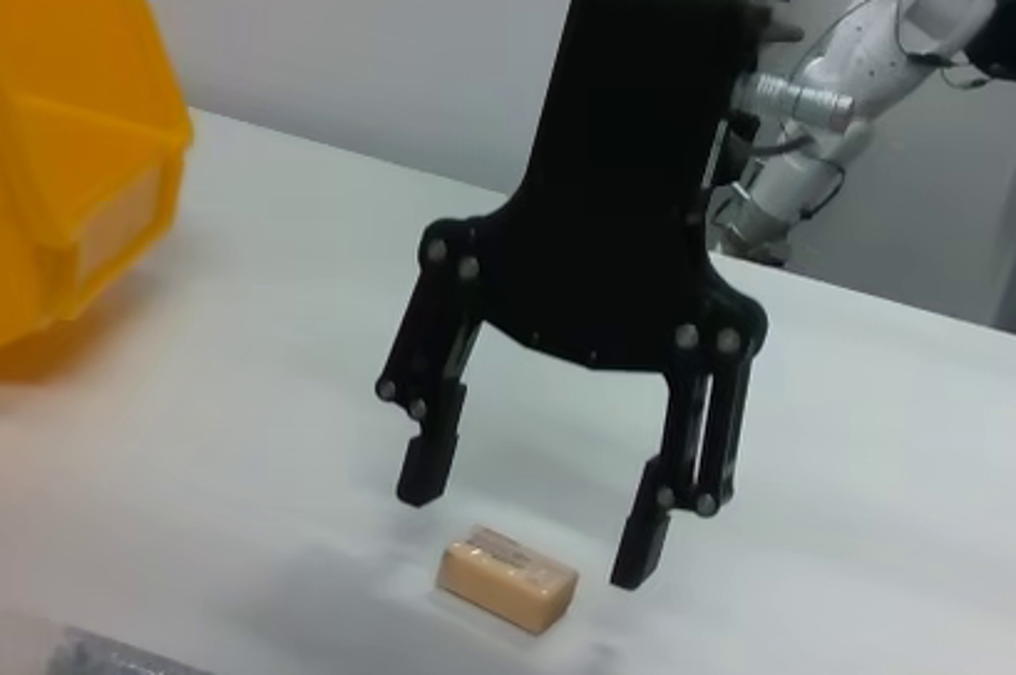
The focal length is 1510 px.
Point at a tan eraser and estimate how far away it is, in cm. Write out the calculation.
Location: (517, 584)
Edges: (447, 548), (567, 608)
Size in the image = sqrt((567 - 447)^2 + (608 - 548)^2) = 134 px
True size ≈ 3.5 cm
Depth = focal length * true size / size in the image = 1510 * 3.5 / 134 = 39.4 cm
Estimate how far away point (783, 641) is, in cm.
42.6
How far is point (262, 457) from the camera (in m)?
0.460
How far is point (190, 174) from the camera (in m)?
0.716
